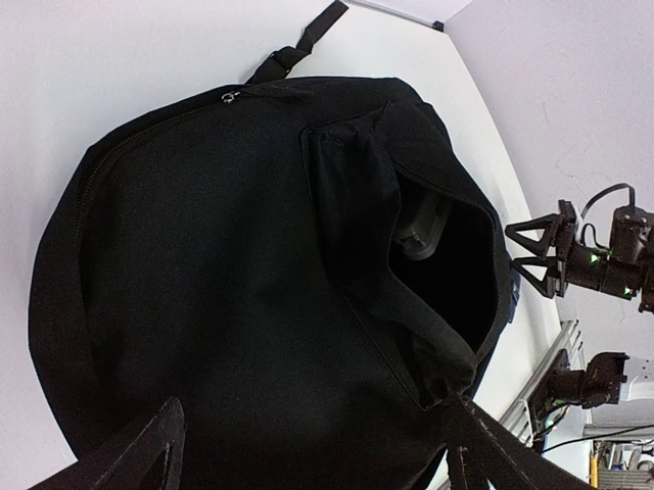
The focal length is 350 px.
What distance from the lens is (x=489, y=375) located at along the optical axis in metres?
0.434

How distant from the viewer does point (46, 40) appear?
22.8 cm

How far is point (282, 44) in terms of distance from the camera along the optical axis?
0.381m

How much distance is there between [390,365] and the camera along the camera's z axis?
0.769 feet

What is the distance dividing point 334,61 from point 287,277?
339 millimetres

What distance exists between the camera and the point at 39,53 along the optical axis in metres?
0.223

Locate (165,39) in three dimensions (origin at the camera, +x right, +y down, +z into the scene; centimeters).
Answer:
(-16.0, -20.8, 29.9)

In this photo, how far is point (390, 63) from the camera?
49.2 centimetres

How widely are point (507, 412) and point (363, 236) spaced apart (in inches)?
17.32

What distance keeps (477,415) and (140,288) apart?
154 mm

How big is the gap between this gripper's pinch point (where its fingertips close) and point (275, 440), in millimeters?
109

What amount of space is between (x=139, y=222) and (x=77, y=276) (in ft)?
0.136

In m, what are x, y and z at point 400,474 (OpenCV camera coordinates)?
(0.054, 0.156, 0.190)

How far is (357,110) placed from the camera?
243 mm

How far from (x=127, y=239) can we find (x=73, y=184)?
3.9 centimetres

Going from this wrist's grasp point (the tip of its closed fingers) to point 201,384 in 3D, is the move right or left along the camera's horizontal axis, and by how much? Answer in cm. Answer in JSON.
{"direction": "left", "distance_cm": 6.2}

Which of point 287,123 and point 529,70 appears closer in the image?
point 287,123

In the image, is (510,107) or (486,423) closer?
(486,423)

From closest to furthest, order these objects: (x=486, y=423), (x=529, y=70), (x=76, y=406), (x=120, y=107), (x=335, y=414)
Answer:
(x=486, y=423)
(x=76, y=406)
(x=335, y=414)
(x=120, y=107)
(x=529, y=70)

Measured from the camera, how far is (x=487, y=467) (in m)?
0.064

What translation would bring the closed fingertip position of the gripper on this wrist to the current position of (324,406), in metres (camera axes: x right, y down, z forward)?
(0.003, 0.053, 0.106)

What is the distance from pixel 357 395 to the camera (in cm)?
21.4

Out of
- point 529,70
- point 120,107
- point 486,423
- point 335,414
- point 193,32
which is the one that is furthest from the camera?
point 529,70

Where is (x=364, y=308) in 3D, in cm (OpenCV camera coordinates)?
(3.1, 4.8, 23.2)

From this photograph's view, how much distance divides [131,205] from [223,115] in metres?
0.074

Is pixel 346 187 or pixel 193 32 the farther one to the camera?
pixel 193 32

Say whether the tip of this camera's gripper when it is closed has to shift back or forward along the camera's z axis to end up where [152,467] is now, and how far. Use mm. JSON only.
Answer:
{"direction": "back", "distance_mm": 19}
